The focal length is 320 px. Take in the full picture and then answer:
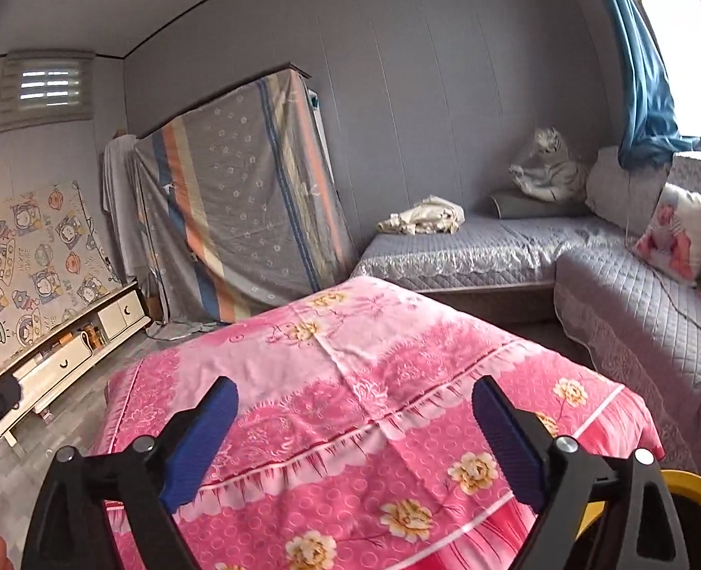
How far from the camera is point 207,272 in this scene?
2180 millimetres

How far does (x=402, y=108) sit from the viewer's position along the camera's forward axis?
1.979 metres

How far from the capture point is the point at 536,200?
1740 mm

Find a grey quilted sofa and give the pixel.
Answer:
(663, 317)

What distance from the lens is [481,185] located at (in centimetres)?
204.6

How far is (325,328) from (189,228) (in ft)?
6.350

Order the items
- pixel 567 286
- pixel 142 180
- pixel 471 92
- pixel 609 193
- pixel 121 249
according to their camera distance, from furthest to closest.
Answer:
pixel 121 249 → pixel 142 180 → pixel 471 92 → pixel 609 193 → pixel 567 286

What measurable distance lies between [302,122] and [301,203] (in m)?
0.508

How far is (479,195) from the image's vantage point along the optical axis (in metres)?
2.071

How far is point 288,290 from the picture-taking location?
208.9 centimetres

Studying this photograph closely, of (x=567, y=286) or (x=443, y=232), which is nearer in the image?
(x=567, y=286)

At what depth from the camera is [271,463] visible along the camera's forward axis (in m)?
0.323

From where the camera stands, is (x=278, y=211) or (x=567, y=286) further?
(x=278, y=211)

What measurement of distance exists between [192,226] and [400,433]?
222.8 centimetres

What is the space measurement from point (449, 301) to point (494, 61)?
1832 millimetres

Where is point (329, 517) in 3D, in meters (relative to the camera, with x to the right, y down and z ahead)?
(-0.021, 0.221, 0.239)

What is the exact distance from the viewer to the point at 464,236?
1550 mm

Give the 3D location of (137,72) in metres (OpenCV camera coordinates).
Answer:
(-2.303, -2.296, 2.192)
